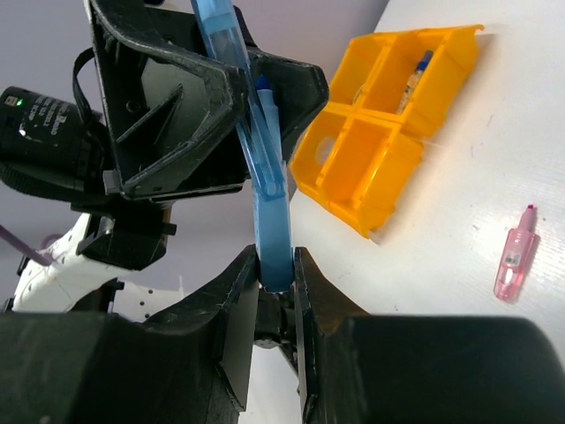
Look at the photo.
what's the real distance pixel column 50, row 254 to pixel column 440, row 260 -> Roughly 0.467 metres in a straight line.
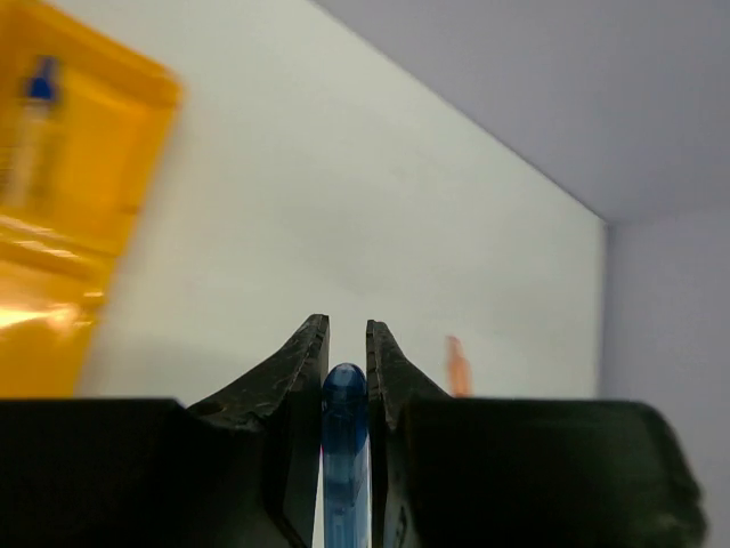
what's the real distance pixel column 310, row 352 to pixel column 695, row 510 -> Roughly 0.086 metres in a straight line.
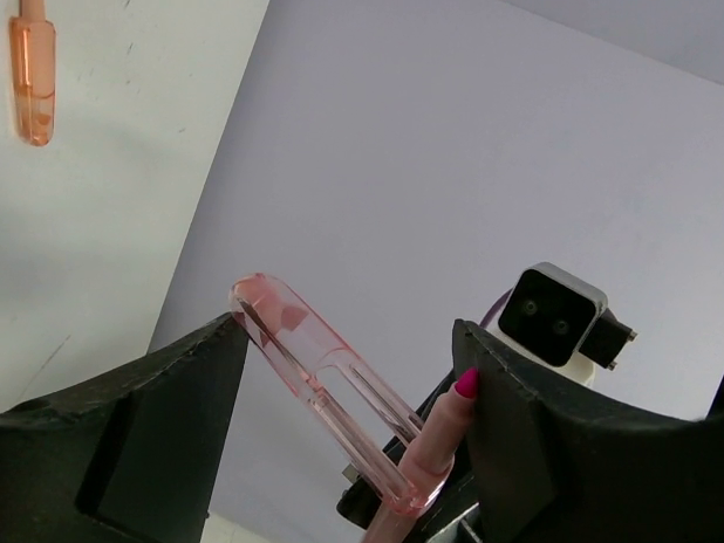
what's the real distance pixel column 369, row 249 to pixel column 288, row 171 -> Roughly 0.176 metres in a straight line.
